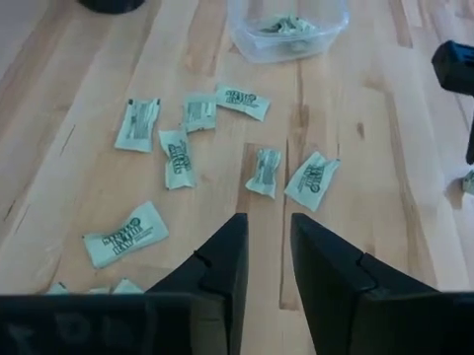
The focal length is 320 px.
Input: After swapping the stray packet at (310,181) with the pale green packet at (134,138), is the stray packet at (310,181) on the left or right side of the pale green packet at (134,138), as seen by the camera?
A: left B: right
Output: A
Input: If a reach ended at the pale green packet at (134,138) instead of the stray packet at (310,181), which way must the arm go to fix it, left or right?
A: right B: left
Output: A
